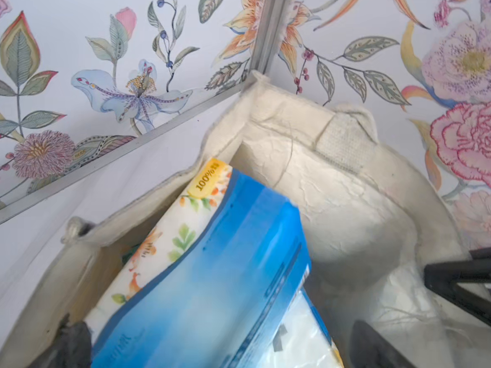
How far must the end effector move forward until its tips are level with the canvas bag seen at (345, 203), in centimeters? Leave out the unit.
11.7
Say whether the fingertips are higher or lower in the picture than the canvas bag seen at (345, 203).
Lower.
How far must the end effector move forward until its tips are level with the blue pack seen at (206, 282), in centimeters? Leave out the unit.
4.6
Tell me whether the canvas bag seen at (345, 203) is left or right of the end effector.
right
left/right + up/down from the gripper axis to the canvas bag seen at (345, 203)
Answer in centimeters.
right by 9.2 and down by 2.3
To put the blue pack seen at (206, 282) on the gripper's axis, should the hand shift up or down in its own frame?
down
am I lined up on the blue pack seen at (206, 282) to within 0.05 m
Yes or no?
Yes.
